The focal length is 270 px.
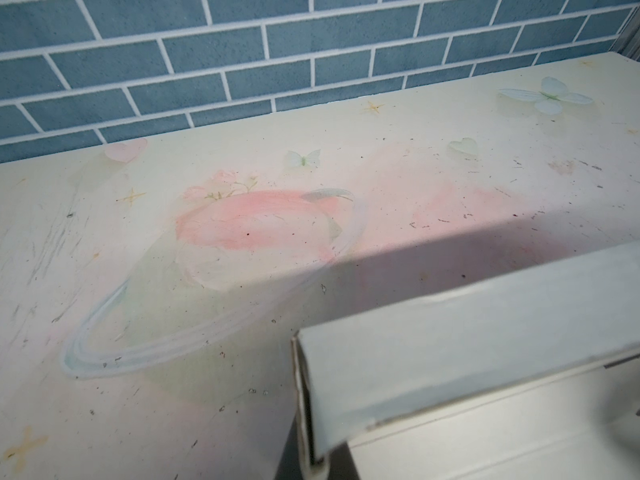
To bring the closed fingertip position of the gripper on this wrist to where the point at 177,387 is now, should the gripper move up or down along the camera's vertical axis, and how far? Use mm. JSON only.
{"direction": "down", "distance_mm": 37}

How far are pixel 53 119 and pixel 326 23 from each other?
380 mm

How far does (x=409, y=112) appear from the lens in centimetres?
39.8

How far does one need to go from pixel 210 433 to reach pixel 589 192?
1.332ft

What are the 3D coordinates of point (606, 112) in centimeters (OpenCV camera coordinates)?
(38.5, -15.9, 38.8)

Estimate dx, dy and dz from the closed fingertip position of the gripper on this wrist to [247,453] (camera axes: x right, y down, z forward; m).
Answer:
(-0.041, 0.063, 0.064)

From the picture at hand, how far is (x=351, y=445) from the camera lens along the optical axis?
152 millimetres

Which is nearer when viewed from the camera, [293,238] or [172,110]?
[293,238]

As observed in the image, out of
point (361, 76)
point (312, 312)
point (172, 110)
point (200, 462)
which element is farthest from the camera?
point (361, 76)

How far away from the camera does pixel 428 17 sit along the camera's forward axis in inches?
16.35

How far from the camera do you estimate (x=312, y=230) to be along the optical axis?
265mm

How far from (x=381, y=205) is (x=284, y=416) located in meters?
0.201

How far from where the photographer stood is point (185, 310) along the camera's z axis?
21.4 cm

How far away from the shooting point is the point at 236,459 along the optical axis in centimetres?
15.2

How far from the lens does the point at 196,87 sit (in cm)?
38.7

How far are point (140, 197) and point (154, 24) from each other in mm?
194

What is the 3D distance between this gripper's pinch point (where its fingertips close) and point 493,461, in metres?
0.135

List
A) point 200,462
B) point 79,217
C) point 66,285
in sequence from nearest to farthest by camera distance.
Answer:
point 200,462 < point 66,285 < point 79,217

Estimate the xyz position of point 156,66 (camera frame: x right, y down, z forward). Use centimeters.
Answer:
(-21.0, -20.6, 35.8)

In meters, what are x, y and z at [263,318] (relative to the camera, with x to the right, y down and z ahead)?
(-0.045, 0.059, 0.208)

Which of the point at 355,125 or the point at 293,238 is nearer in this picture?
the point at 293,238

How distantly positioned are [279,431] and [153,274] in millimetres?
168

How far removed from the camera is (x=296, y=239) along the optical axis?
0.258 metres

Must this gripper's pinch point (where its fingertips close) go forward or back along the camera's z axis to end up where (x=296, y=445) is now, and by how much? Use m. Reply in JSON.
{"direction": "back", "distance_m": 0.019}

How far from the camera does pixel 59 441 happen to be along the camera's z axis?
0.159 m

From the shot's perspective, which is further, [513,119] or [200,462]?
[513,119]

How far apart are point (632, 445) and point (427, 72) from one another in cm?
48.6
